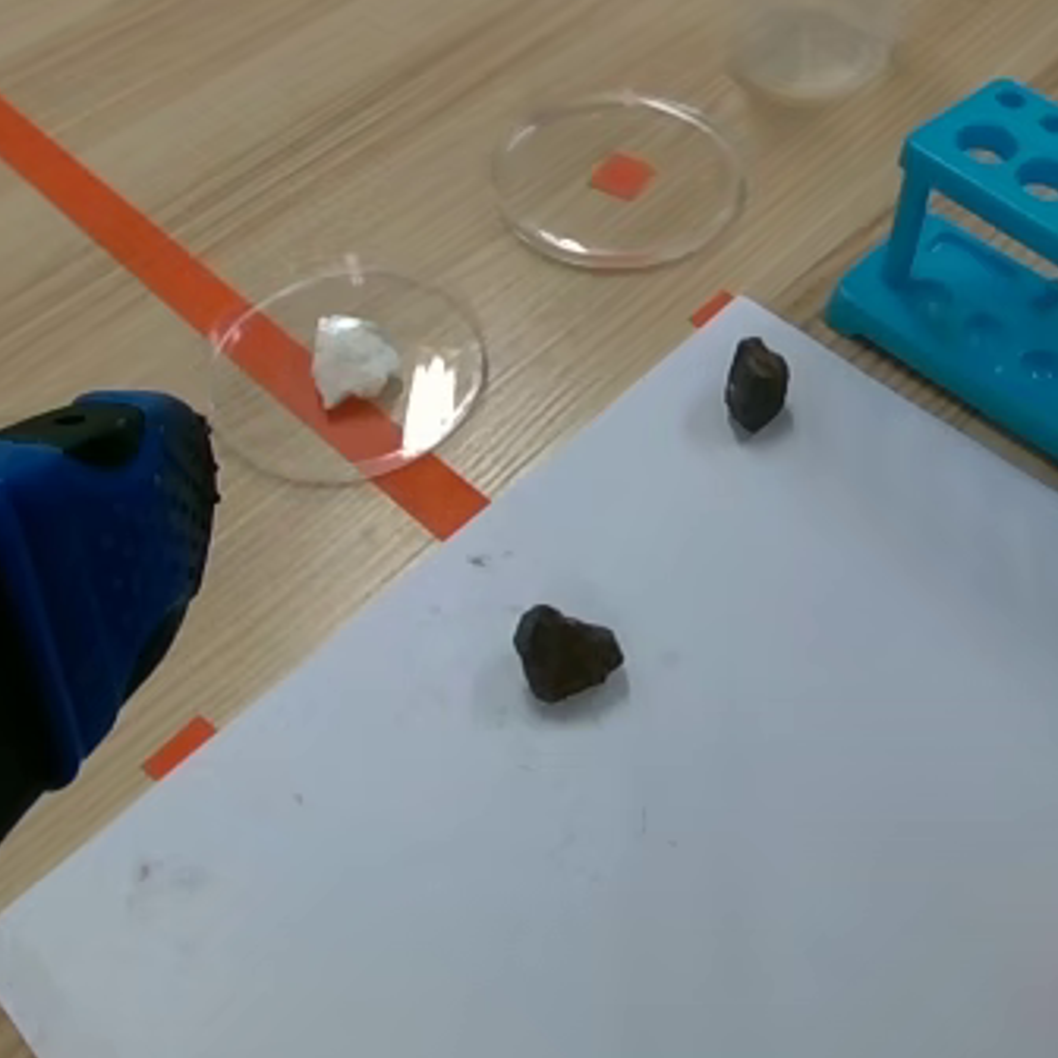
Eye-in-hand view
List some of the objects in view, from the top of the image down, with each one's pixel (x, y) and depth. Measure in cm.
1. clear petri dish: [612, 181]; 46.2 cm
2. white rock: [351, 357]; 40.0 cm
3. dark brown rock: [757, 382]; 37.8 cm
4. clear petri dish: [266, 410]; 39.8 cm
5. dark brown rock: [562, 656]; 32.4 cm

